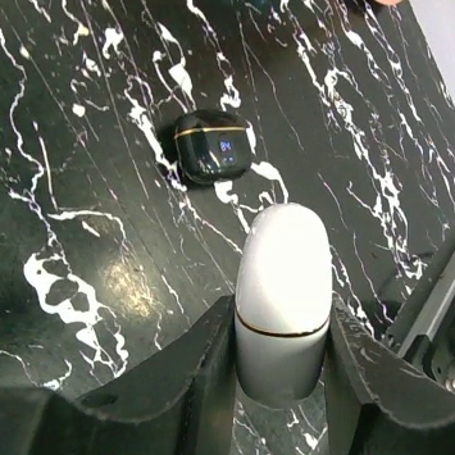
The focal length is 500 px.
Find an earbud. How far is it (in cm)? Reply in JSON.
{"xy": [285, 276], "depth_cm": 11.2}
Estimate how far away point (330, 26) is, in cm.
47.2
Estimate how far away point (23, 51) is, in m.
0.249
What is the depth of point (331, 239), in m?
0.402
